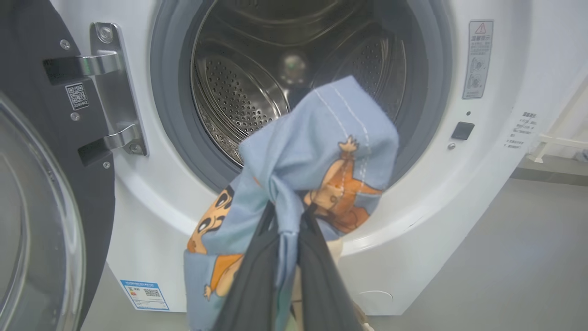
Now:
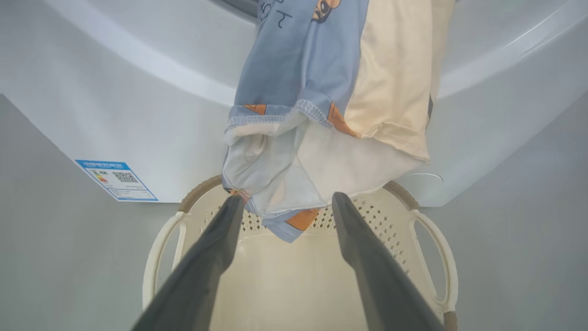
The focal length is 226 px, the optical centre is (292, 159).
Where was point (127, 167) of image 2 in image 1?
[156, 286]
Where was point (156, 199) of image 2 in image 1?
[168, 309]
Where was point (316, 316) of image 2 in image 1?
out of view
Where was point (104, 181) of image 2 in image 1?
[134, 294]
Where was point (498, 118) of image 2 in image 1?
[409, 256]
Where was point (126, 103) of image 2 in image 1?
[178, 248]
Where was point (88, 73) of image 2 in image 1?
[162, 233]
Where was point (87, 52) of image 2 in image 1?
[167, 224]
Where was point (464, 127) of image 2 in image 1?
[389, 262]
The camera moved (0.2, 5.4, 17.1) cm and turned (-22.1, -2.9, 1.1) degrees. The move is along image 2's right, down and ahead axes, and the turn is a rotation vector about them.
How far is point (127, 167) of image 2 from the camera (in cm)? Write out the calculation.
Match in image 1: (156, 286)
Lens distortion: small
With the camera's turn undone = (156, 286) rotated by (22.1, 2.9, -1.1) degrees = (188, 188)
Parallax in x = 188 - 127 = 61 px
Pixels from centre = 188 - 292 = -104 px
Depth = (focal length * move right - pixels from centre * move ahead) / parallax = (226 * 0.2 - (-104) * 17.1) / 61 = (45.2 - (-1778.4)) / 61 = 1823.6 / 61 = 29.9 cm
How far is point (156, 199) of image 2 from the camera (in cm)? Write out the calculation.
Match in image 1: (168, 309)
Lens distortion: small
With the camera's turn undone = (168, 309) rotated by (22.1, 2.9, -1.1) degrees = (201, 205)
Parallax in x = 201 - 156 = 45 px
Pixels from centre = 201 - 292 = -91 px
Depth = (focal length * move right - pixels from centre * move ahead) / parallax = (226 * 0.2 - (-91) * 17.1) / 45 = (45.2 - (-1556.1)) / 45 = 1601.3 / 45 = 35.6 cm
